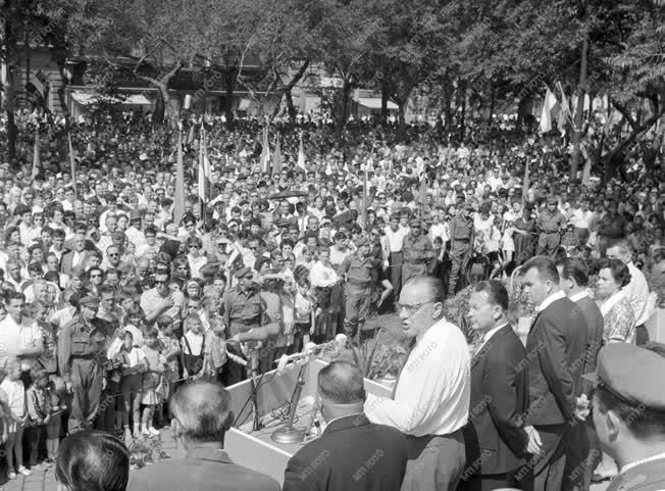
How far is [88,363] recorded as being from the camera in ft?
24.2

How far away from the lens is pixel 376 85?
47094 millimetres

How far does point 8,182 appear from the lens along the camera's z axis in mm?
16625

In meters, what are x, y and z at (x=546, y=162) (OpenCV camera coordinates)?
(6.91, -2.67, 28.52)

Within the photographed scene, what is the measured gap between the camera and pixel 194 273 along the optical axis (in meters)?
10.4

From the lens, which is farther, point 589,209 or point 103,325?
point 589,209

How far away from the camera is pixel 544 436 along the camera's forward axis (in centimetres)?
521

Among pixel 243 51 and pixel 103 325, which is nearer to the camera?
pixel 103 325

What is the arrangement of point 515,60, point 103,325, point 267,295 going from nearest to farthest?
point 103,325 → point 267,295 → point 515,60

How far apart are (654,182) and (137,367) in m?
18.6

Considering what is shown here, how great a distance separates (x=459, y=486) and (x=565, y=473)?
1.30 m

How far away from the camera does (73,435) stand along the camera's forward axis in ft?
9.83

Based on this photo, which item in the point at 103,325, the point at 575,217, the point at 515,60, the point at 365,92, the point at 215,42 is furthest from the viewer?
the point at 365,92

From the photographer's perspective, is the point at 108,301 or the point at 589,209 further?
the point at 589,209

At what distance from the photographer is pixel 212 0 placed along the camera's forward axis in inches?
1475

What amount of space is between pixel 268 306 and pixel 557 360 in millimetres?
4563

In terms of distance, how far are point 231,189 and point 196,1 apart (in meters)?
22.4

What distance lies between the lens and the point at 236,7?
3731 cm

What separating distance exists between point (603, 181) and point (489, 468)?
20688 mm

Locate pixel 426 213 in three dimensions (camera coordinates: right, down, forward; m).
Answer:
(1.72, -0.58, 16.12)

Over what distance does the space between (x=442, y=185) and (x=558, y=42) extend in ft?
19.3

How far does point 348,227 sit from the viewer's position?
42.3 ft

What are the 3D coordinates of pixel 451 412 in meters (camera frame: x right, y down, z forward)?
(0.56, 0.78, 4.14)
